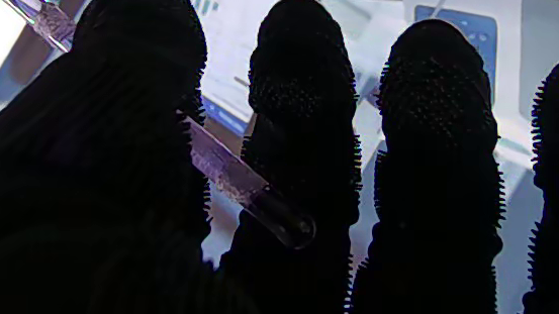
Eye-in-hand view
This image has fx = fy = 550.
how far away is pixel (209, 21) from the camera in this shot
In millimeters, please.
922 millimeters.
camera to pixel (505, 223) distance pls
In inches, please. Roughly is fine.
22 inches.
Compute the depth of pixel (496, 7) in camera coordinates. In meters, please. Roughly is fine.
0.64 meters.
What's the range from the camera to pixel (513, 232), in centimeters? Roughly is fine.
56 centimeters.
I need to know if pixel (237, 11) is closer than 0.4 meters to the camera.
No.
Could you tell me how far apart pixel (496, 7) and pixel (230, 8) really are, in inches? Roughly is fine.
17 inches.
